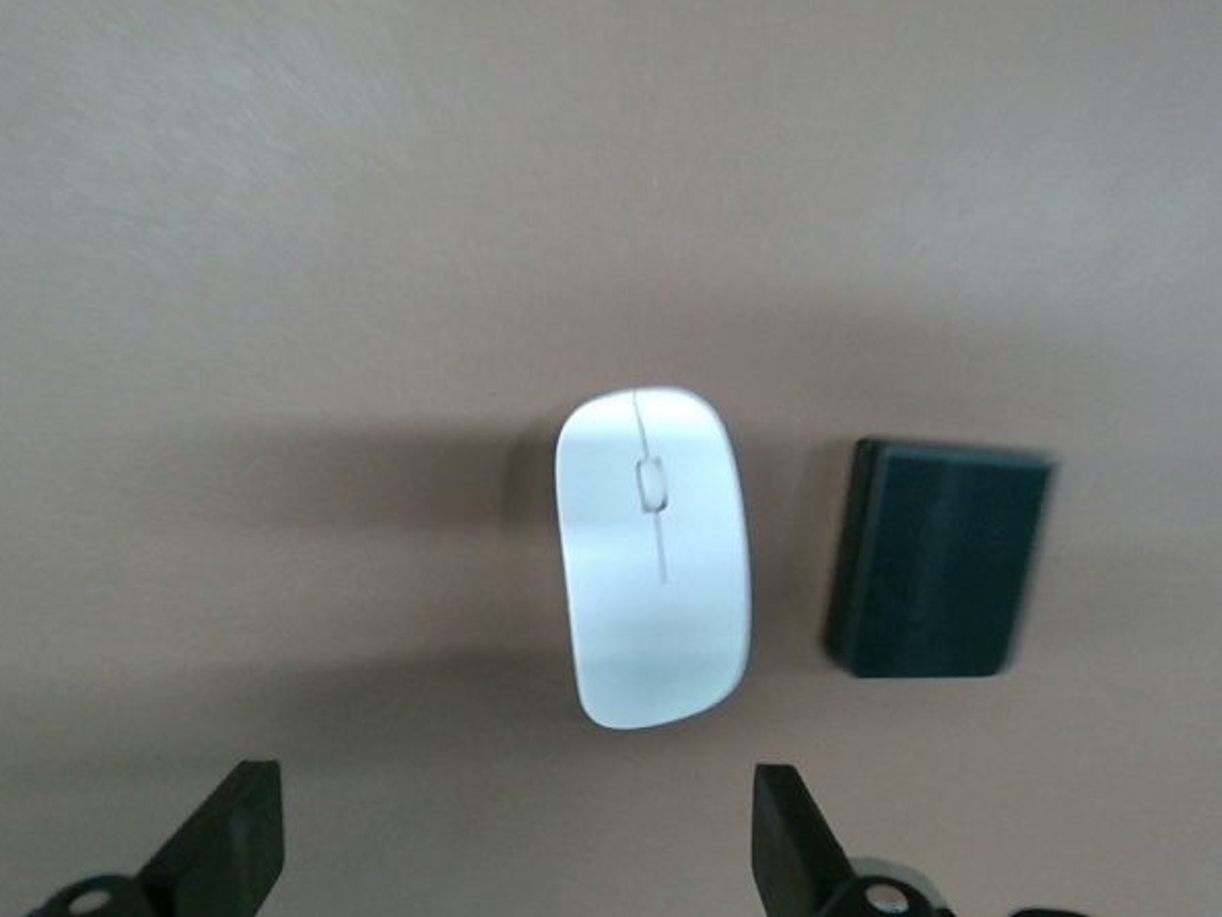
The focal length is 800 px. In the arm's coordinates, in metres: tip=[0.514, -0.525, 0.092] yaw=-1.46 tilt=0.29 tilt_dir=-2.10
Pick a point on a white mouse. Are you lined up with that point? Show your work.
White mouse: at (652, 514)
Going straight down, the gripper lands at: (464, 599)
Offset right in the picture ≈ 0.055 m
Offset up in the picture ≈ 0.031 m
Picture right, in the arm's axes = (cos(yaw), sin(yaw)) = (cos(-1.46), sin(-1.46)) = (0.111, -0.994)
Picture up, in the arm's axes = (-sin(yaw), cos(yaw)) = (0.994, 0.111)
Move = offset right × picture right + offset up × picture up = 0.055 × (0.111, -0.994) + 0.031 × (0.994, 0.111) = (0.037, -0.051) m
Goal = tip + move = (0.514, -0.525) + (0.037, -0.051) = (0.551, -0.576) m
Length of the move = √(0.037² + (-0.051)²) = 0.063 m
Lined up (within 0.02 m)? 0.063 ≥ 0.02, so no
